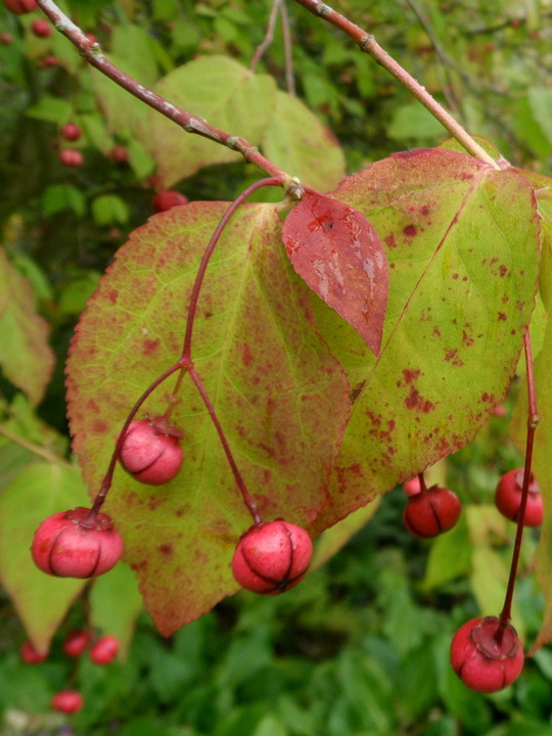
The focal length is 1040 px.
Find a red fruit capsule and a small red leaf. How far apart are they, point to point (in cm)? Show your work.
Red fruit capsule: at (77, 544), depth ≈ 15.0 cm
Small red leaf: at (340, 261), depth ≈ 14.3 cm
Difference in the image plane ≈ 5.5 cm
Depth difference = 15.0 − 14.3 = 0.7 cm
Distance = √(difference in the image plane² + depth difference²) = √(5.5² + 0.7²) = 5.5 cm
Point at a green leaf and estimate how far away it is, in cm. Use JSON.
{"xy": [239, 380], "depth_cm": 15.4}
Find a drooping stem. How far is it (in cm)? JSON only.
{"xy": [523, 493], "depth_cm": 15.8}
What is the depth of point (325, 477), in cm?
15.0
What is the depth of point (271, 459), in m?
0.153
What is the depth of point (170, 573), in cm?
15.3
